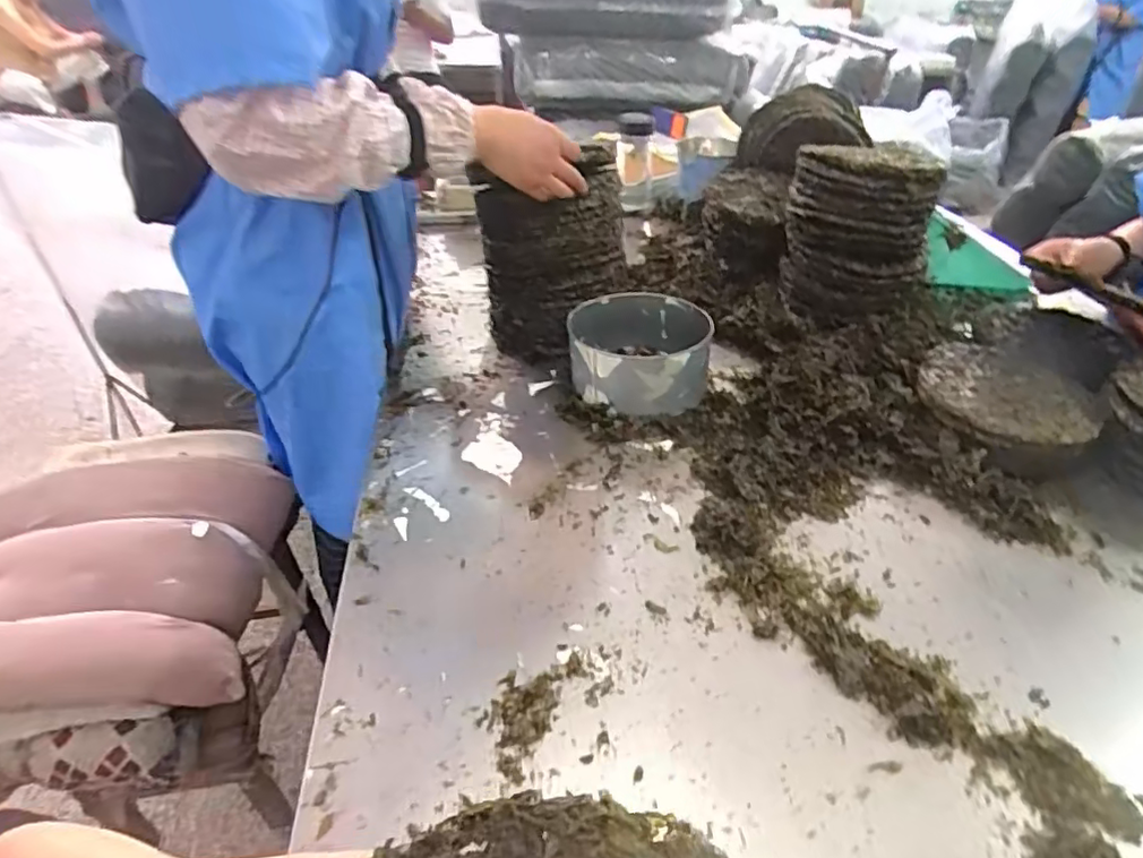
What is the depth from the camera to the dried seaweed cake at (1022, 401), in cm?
79.1
